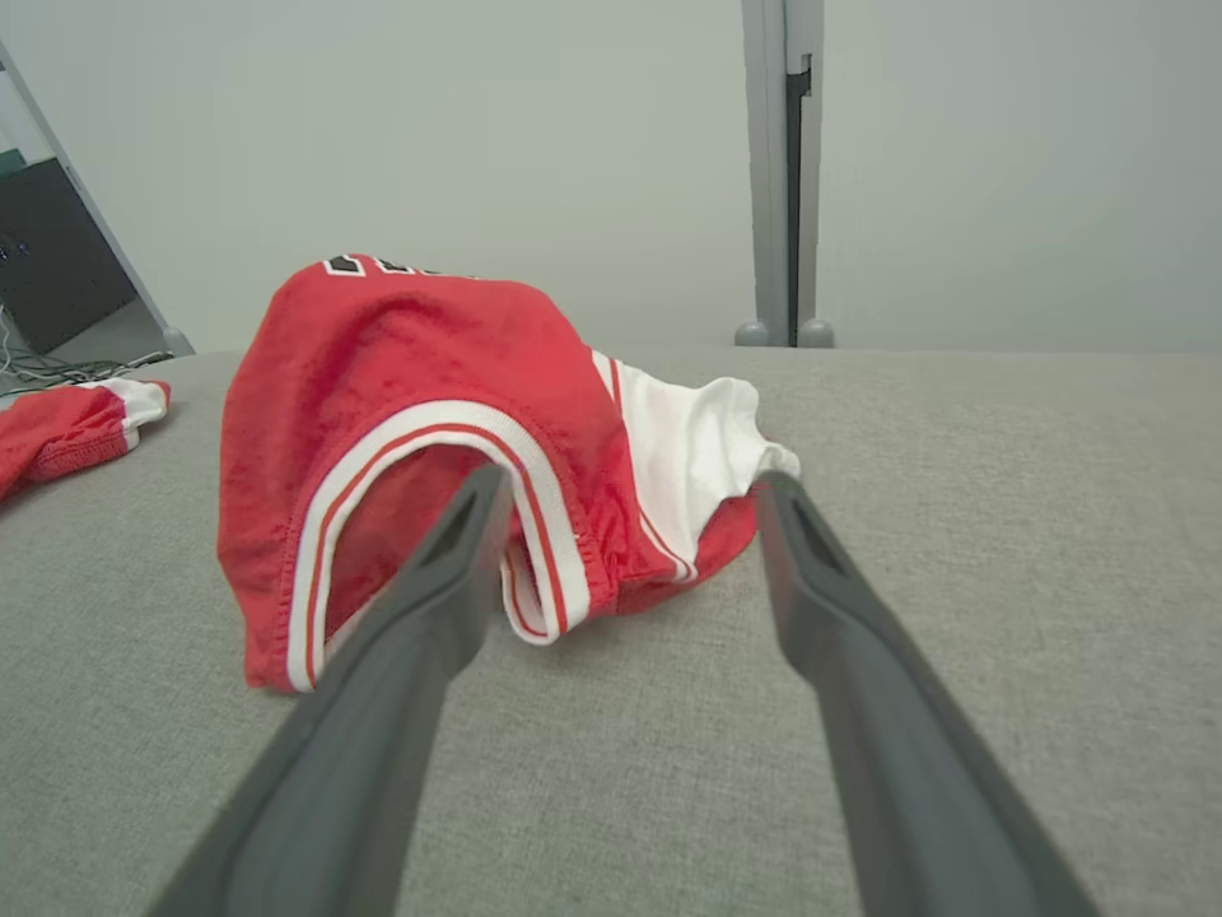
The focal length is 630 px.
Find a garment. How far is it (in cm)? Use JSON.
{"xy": [423, 373], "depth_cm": 20.6}
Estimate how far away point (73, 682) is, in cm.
26.6
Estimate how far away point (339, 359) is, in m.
0.205
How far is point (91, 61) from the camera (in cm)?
77.0
